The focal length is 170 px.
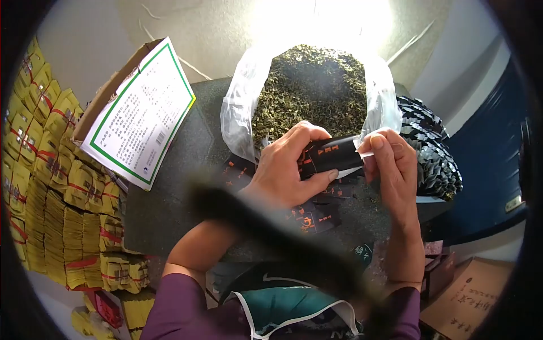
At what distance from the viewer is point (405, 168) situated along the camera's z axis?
5.89 inches

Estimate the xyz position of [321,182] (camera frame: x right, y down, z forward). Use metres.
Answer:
(0.062, 0.023, 0.201)

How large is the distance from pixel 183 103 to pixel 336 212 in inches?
20.78

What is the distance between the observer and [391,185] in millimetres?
157

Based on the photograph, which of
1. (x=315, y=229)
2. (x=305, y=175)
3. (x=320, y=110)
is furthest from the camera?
(x=320, y=110)

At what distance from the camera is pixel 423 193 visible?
10.22 inches

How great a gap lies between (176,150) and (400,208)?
52.5 centimetres

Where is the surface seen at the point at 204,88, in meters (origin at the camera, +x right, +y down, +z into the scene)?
(-0.238, -0.274, 0.565)

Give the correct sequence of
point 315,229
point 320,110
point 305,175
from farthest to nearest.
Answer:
point 320,110
point 315,229
point 305,175

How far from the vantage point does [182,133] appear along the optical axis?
1.575ft

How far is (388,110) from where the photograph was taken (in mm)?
284

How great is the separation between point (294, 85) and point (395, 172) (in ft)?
1.030

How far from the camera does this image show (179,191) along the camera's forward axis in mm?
397

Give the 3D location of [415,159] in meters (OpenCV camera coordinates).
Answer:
(0.169, -0.004, 0.147)

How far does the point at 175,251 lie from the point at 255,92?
34.4 cm

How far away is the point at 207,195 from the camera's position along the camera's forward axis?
1.272ft

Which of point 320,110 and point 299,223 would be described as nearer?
point 299,223

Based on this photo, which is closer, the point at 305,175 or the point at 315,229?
the point at 305,175

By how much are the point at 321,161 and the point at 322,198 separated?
19.6 cm

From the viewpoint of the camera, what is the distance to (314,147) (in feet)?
0.710

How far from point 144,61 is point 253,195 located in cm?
37.1

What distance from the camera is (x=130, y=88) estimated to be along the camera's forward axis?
0.844 ft
